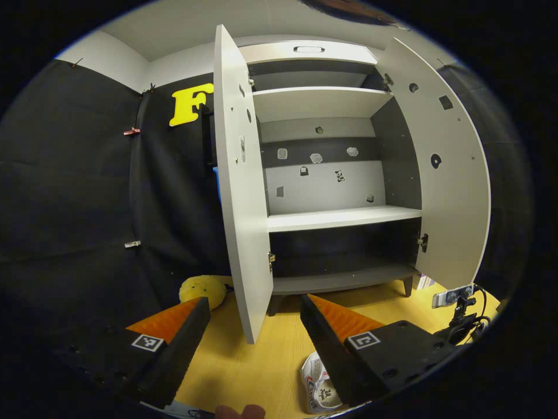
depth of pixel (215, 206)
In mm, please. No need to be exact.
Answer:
893 mm
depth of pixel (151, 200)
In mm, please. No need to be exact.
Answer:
833 mm
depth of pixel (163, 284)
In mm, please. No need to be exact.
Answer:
814 mm
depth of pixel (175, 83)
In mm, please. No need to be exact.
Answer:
807 mm
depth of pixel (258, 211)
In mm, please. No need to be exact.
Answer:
383 mm
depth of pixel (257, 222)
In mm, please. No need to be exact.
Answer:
360 mm
